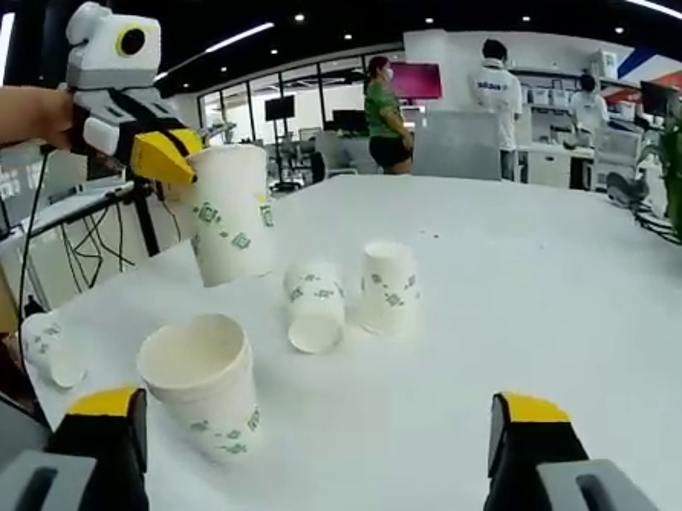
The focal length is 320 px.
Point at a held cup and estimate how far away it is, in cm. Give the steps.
Pixel: (230, 214)
Endpoints: (225, 144), (234, 278)
Span in the image = √((234 − 225)² + (278 − 144)²) = 134 px
Real span ≈ 8.5 cm
Distance from the camera = focal length × real span / span in the image = 320 × 8.5 / 134 = 20.3 cm
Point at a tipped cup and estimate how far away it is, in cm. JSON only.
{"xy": [317, 305], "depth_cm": 29.7}
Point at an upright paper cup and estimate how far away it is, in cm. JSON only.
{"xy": [205, 383], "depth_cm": 15.4}
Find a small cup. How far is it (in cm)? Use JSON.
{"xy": [52, 349], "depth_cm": 32.2}
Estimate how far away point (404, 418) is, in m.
0.220
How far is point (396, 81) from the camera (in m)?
2.793
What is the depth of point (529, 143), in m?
2.453
